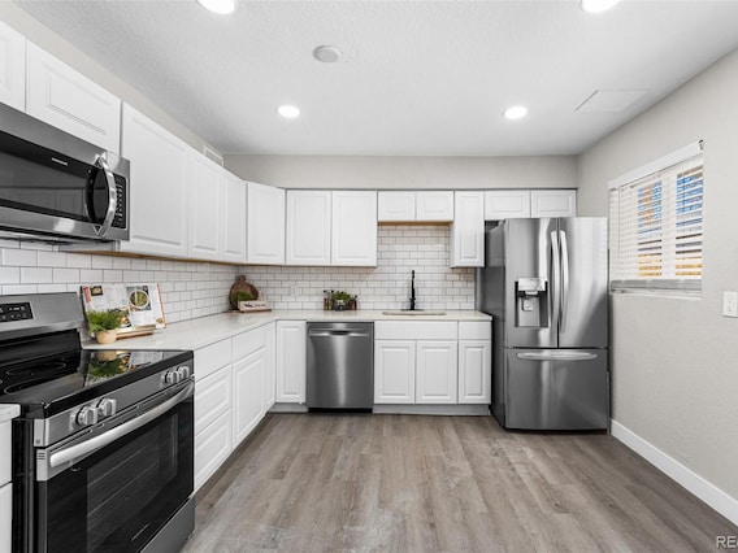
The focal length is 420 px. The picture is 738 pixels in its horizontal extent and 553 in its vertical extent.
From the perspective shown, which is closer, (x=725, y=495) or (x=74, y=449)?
(x=74, y=449)

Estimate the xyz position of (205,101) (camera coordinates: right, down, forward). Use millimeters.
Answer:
(-1095, -1179, 2849)

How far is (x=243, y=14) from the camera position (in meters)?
1.90

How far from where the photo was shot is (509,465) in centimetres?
276

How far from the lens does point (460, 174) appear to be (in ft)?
13.1

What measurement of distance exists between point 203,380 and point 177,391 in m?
0.40

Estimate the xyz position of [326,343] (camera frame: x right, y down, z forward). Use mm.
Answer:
(-370, 595, 3716)

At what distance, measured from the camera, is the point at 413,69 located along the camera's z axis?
2339 mm

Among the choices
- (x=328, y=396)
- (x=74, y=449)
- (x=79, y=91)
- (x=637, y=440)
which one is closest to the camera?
(x=74, y=449)

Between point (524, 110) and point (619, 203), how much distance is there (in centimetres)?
115

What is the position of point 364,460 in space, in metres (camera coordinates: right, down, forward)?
(-0.03, 1.25, 2.83)

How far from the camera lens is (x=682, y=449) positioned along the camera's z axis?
2.45m

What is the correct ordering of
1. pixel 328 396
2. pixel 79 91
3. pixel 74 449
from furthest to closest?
pixel 328 396, pixel 79 91, pixel 74 449

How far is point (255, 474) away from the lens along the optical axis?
2647mm

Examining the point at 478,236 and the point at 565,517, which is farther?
the point at 478,236

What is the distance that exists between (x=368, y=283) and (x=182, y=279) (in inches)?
71.9

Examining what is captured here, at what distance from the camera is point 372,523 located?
211cm

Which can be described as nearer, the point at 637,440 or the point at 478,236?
the point at 637,440

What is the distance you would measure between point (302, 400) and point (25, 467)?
2.65 m

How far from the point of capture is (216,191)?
3.18m

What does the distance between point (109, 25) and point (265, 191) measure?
2.01 metres

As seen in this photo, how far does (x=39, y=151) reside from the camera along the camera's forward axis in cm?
155

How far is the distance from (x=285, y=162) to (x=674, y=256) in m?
3.30
